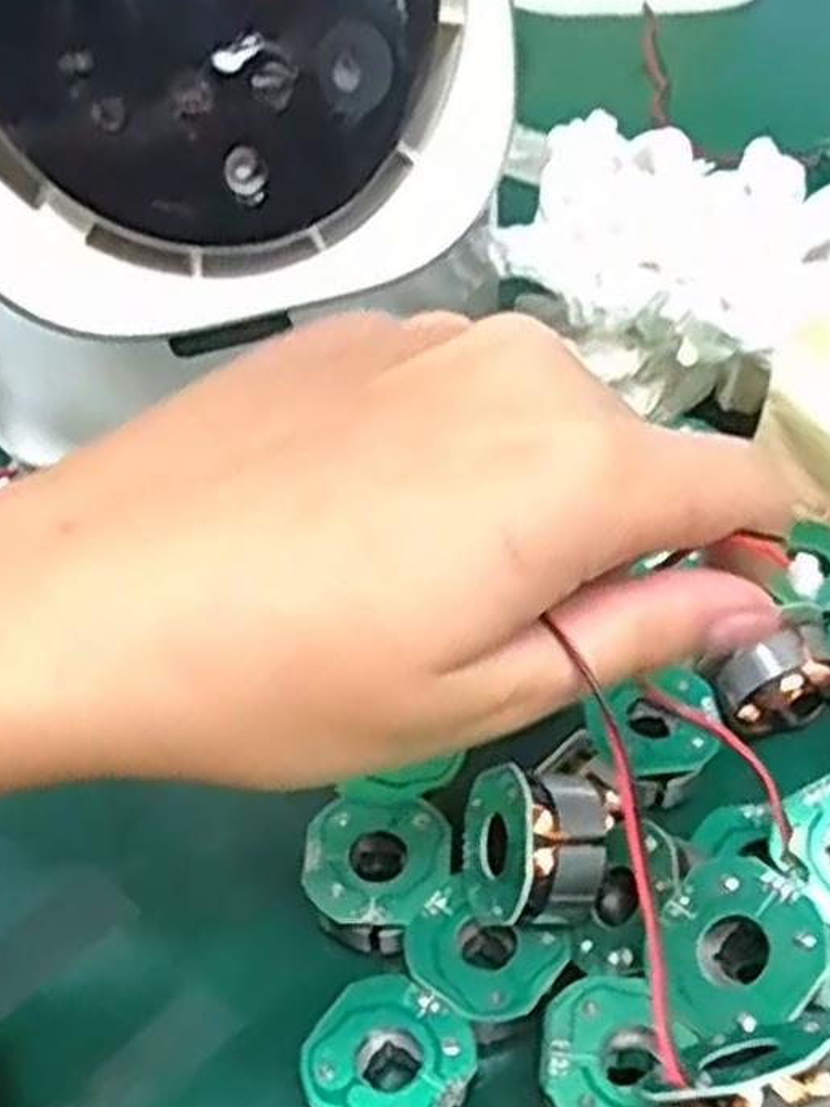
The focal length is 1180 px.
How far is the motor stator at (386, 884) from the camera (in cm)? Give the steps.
Edges: (376, 793), (376, 954)
Actual size ≈ 3.5 cm
Size in the image = 954 − 793 = 161 px
Depth = focal length × actual size ÷ size in the image = 1180 × 3.5 ÷ 161 = 25.7 cm
